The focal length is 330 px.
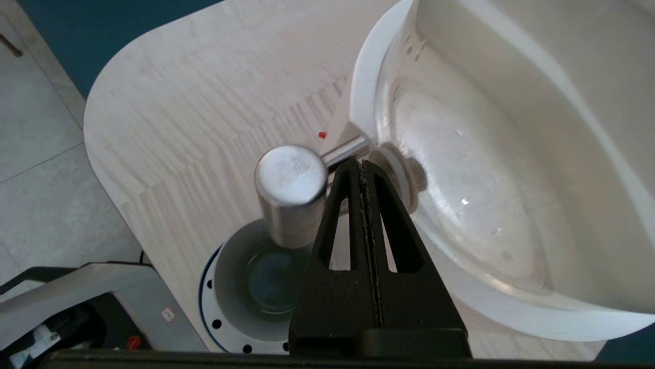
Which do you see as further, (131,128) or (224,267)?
(131,128)

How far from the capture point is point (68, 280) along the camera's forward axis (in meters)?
0.757

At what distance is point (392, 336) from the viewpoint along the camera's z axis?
6.3 centimetres

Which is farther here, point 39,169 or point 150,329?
point 39,169

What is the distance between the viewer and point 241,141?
0.391 m

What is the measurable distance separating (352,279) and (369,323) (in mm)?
12

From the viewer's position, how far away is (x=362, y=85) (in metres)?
0.153

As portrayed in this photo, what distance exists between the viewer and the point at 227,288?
0.199 meters

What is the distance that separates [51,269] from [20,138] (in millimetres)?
592

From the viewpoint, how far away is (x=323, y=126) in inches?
16.27

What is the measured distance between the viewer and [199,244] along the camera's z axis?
0.345m

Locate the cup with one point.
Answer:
(256, 279)

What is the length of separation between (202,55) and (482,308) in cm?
42.6

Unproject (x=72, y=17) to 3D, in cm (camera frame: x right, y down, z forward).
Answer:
(-55.4, -35.9, 70.7)

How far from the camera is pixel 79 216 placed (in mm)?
1033

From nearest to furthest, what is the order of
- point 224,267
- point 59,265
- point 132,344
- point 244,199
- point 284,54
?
point 224,267 < point 244,199 < point 284,54 < point 132,344 < point 59,265

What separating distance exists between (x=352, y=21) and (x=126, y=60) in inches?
12.08

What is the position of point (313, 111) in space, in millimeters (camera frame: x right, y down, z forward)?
(-18, -92, 419)

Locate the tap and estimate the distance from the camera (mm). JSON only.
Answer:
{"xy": [292, 192], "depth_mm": 102}
